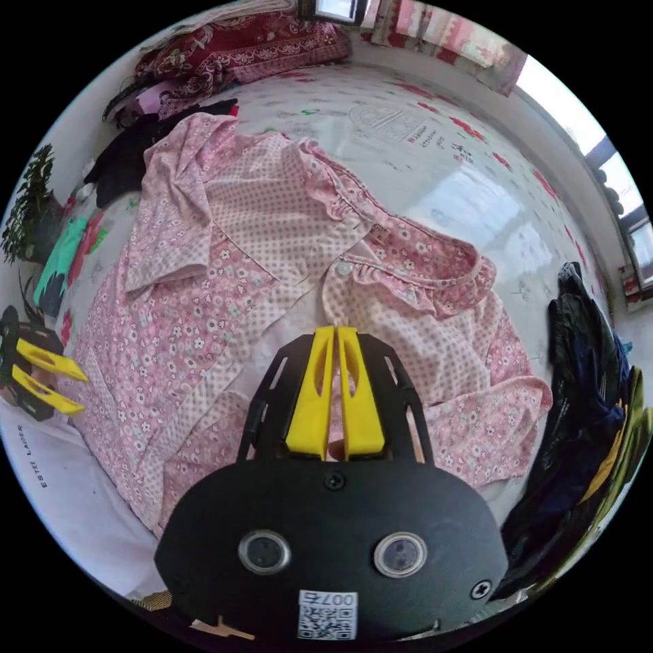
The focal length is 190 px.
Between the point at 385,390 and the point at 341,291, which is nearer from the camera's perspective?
the point at 385,390

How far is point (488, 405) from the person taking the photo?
0.531ft

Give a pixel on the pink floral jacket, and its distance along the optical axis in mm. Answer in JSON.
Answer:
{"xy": [272, 258], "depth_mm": 179}

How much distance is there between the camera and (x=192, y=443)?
0.144 metres

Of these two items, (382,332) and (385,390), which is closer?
(385,390)

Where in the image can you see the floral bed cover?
(435, 170)

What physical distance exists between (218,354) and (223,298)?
5.3cm

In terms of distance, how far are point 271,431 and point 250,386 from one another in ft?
0.346

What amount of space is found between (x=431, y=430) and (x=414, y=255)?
17.8 cm

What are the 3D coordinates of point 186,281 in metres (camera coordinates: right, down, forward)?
(-0.149, -0.054, 0.169)

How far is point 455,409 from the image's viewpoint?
0.531ft

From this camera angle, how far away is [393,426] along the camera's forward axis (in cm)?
6.2

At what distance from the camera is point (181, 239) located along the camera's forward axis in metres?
0.171

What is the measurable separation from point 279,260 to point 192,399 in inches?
6.33

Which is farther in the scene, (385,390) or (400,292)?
(400,292)

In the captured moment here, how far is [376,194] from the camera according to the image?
0.704 ft

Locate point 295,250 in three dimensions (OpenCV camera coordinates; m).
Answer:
(-0.029, -0.080, 0.178)

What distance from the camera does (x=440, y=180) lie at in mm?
232

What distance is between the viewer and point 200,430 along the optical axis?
147mm
